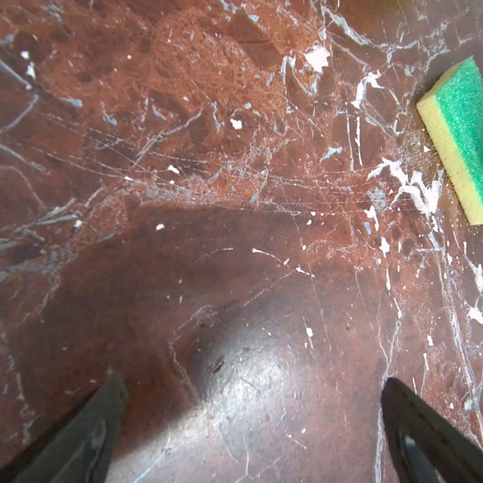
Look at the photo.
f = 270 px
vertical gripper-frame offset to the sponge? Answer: up: 7.5 centimeters
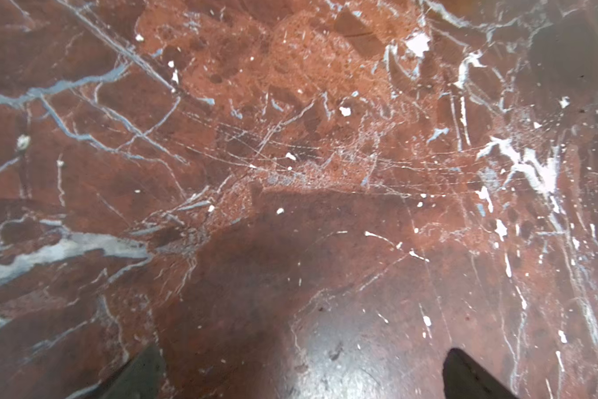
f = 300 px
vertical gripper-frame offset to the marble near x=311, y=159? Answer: up: 3.7 centimeters
